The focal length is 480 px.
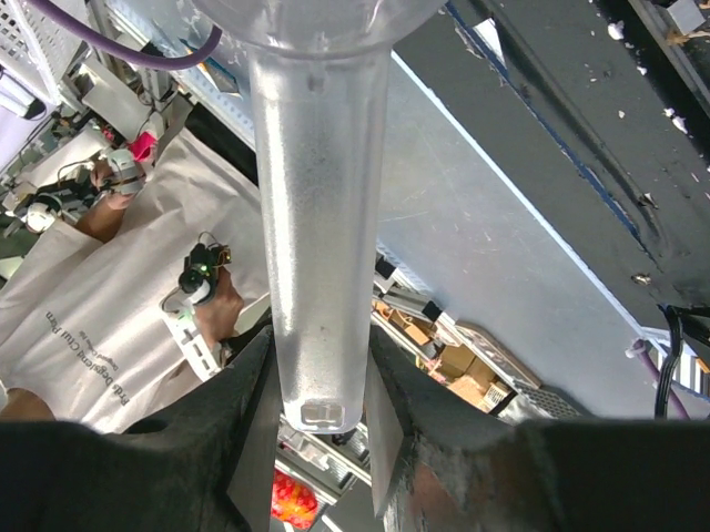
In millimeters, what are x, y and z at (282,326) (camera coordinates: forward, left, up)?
(112, 17, -14)

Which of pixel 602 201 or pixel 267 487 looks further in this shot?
pixel 602 201

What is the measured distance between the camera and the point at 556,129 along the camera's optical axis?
0.260 m

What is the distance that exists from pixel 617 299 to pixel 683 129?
184 mm

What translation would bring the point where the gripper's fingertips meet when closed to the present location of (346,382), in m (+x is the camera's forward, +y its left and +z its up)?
(-0.027, -0.008, -0.010)

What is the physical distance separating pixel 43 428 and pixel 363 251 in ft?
0.240

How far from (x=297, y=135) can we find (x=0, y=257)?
19.055 feet

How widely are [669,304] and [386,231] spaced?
0.332m

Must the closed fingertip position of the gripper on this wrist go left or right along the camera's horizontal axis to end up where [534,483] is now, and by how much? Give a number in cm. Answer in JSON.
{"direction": "right", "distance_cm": 2.2}

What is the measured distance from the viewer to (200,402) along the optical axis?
81 millimetres

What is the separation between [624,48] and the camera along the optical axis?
19.8cm

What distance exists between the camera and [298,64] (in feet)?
0.250

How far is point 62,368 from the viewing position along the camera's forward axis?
0.919 meters

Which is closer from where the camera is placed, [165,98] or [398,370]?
[398,370]

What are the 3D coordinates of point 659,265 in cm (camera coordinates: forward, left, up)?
(30.0, -18.4, 0.0)

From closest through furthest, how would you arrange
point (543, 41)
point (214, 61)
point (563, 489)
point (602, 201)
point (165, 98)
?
point (563, 489) → point (543, 41) → point (602, 201) → point (214, 61) → point (165, 98)

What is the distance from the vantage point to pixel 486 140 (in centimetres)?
30.5

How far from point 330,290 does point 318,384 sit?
30 mm

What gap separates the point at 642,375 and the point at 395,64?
0.370m

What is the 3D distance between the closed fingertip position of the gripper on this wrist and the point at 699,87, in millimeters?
185

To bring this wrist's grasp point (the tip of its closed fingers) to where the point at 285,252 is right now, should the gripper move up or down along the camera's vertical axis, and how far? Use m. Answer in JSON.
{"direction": "up", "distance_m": 0.023}

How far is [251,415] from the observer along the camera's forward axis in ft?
0.263

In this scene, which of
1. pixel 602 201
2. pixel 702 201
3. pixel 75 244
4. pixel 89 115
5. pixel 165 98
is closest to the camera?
pixel 702 201

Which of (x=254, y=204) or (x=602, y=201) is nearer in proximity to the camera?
(x=602, y=201)

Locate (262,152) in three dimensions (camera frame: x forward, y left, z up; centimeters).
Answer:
(8.8, 1.7, 2.1)

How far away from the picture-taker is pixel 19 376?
0.909 meters

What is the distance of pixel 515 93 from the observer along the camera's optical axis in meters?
0.254
